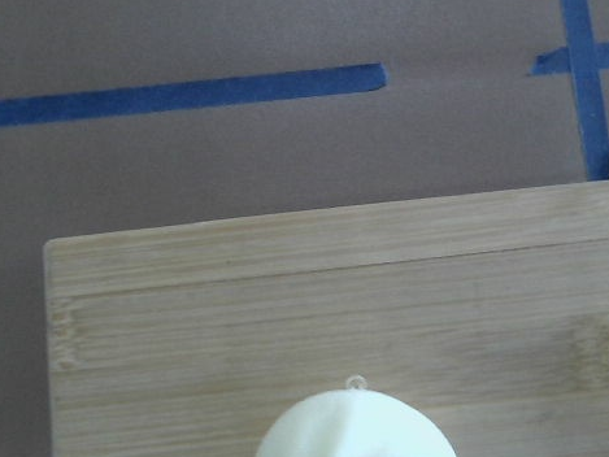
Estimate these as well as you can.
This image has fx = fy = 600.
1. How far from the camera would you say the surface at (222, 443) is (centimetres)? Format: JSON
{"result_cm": 17.8}
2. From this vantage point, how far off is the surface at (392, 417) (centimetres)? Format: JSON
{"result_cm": 15.9}
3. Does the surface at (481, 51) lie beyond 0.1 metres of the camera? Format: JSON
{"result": true}
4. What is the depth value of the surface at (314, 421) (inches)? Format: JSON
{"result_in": 6.2}
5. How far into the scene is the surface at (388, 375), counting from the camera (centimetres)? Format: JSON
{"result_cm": 18.3}
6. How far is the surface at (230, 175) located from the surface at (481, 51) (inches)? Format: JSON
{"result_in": 4.0}
